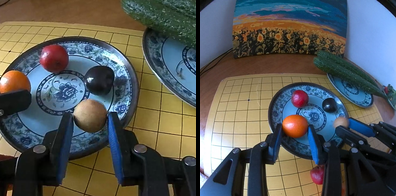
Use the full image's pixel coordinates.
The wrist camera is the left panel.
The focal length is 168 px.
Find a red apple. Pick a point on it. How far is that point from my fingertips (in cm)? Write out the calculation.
Where the fingertips would meet: pixel (92, 119), depth ~ 12.9 cm
Red apple: pixel (54, 58), depth ~ 16.9 cm
Forward = object depth - fingertip depth = 16.9 - 12.9 = 4.0 cm
Right of the fingertips ~ -3.9 cm
Down from the fingertips ~ -5.2 cm
Straight-line distance = sqrt(forward**2 + right**2 + down**2) = sqrt(4.0**2 + (-3.9)**2 + (-5.2)**2) = 7.6 cm
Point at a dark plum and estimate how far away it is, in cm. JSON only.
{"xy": [100, 79], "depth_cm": 14.8}
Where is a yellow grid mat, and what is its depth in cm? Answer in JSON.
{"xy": [186, 150], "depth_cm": 11.9}
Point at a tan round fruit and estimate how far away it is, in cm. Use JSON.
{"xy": [90, 115], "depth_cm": 11.1}
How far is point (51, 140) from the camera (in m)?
0.09
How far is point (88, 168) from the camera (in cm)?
12.1
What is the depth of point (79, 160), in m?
0.13
